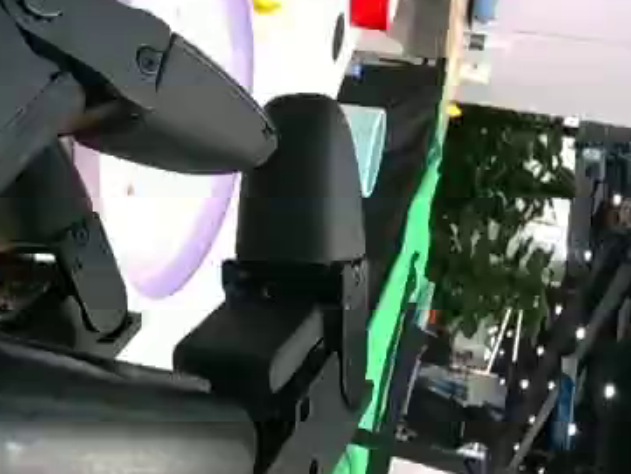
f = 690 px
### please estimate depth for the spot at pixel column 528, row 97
264.4 centimeters

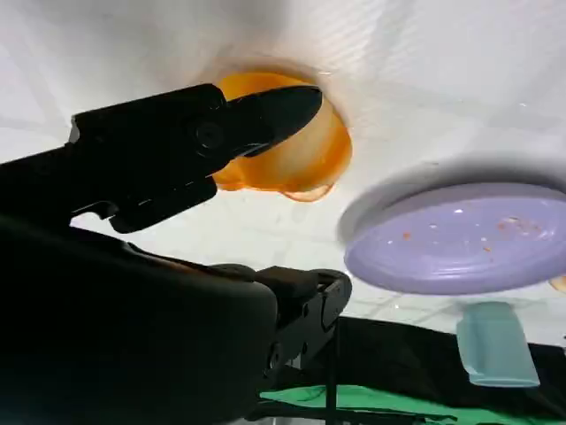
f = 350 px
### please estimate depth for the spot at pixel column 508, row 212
26.9 centimeters

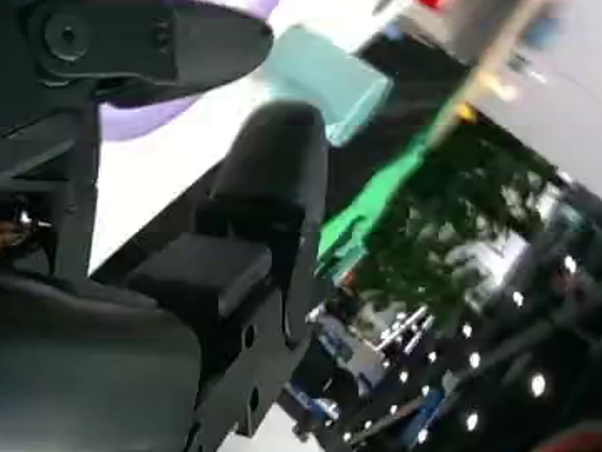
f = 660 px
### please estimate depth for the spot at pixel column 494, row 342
487.5 centimeters

